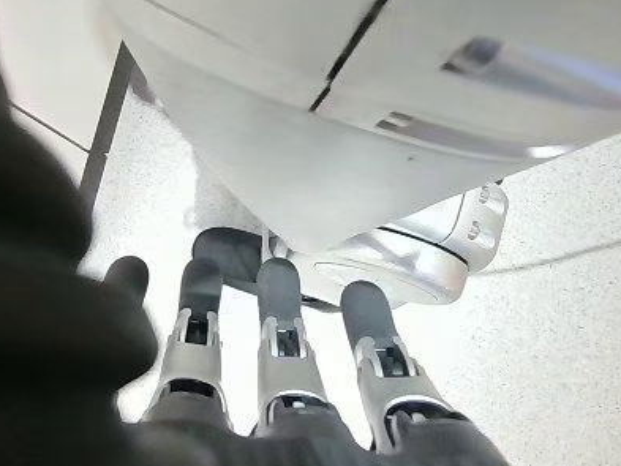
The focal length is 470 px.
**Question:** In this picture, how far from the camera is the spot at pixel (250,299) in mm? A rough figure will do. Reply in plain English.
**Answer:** It's roughly 486 mm from the lens.

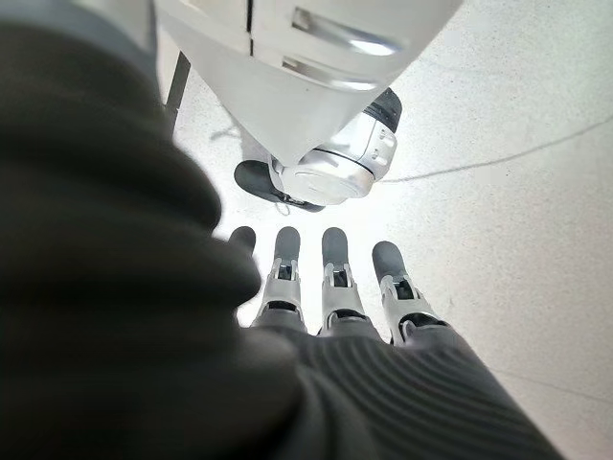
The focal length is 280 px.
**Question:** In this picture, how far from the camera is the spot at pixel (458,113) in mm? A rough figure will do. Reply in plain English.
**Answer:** It's roughly 510 mm from the lens.

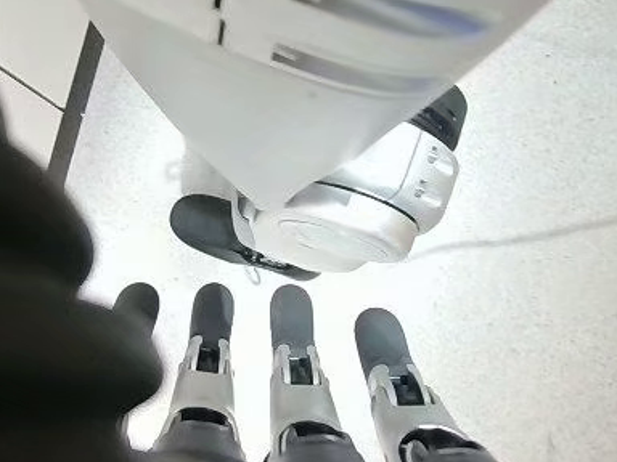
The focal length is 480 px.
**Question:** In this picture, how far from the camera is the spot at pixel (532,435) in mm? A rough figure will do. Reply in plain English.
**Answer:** It's roughly 560 mm from the lens.

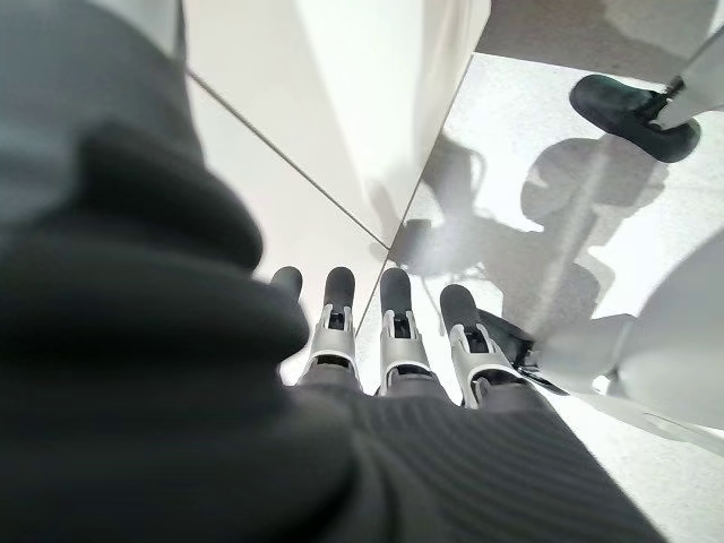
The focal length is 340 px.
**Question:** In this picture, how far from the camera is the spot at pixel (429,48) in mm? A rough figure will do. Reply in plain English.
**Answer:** It's roughly 338 mm from the lens.

